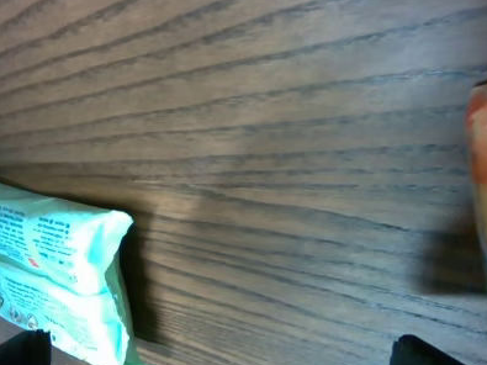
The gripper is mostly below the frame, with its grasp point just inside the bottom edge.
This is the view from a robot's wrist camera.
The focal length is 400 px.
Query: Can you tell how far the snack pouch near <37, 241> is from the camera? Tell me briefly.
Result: The depth is 15.1 centimeters.
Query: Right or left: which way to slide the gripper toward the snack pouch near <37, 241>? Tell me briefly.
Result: The answer is left.
